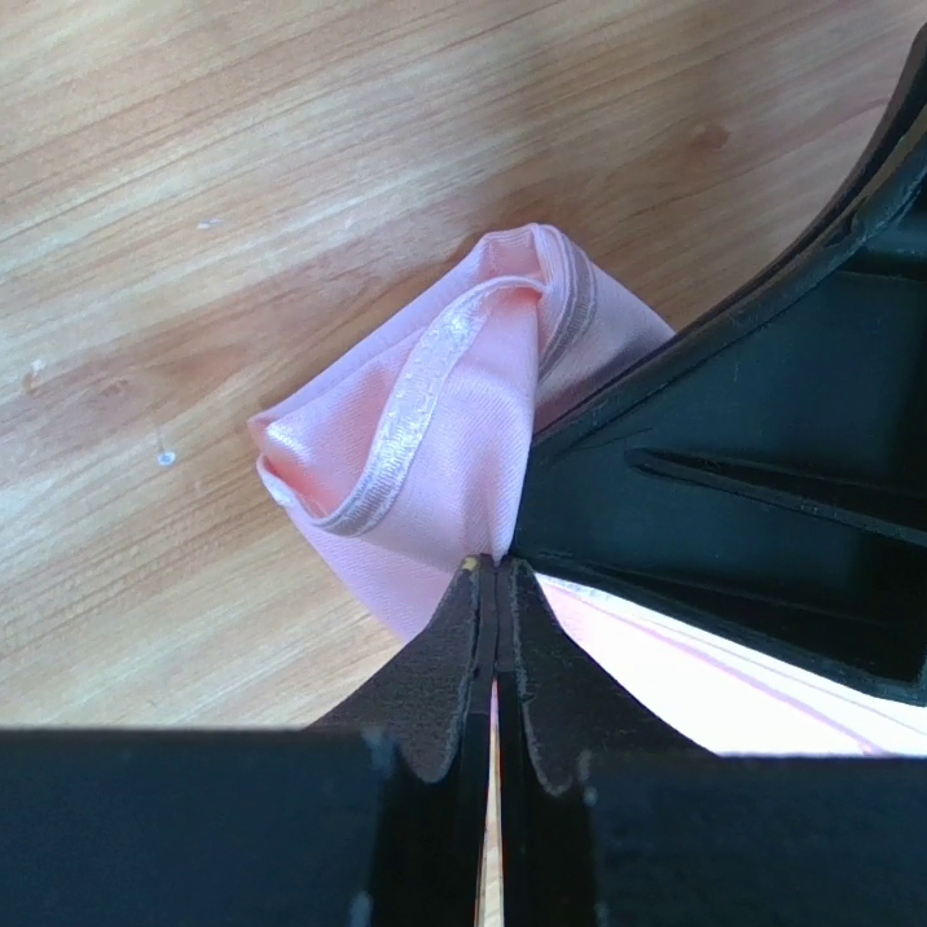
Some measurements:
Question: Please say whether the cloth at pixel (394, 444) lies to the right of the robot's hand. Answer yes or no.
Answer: No

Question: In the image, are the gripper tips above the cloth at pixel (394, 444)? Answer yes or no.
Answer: No

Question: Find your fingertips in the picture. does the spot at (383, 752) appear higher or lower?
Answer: Lower

